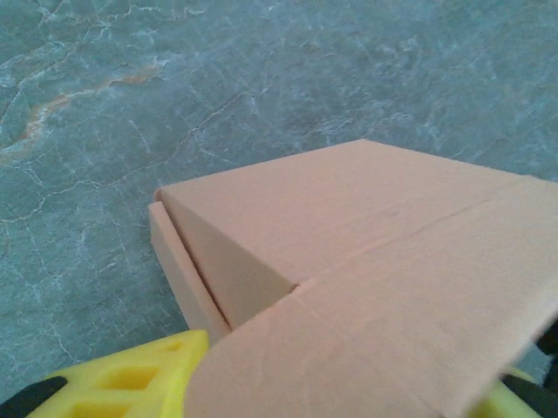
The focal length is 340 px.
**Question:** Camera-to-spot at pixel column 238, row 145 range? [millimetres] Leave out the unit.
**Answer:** 223

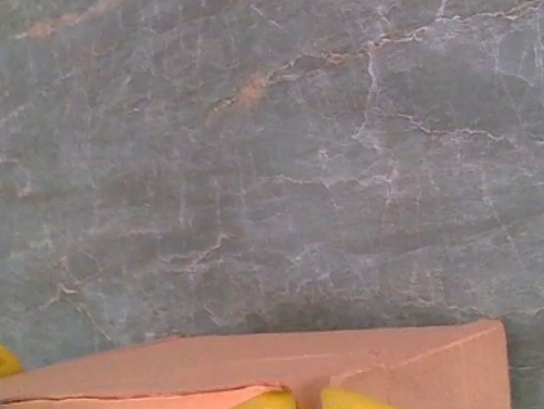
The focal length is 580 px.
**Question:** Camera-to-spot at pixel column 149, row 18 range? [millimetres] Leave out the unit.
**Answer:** 324

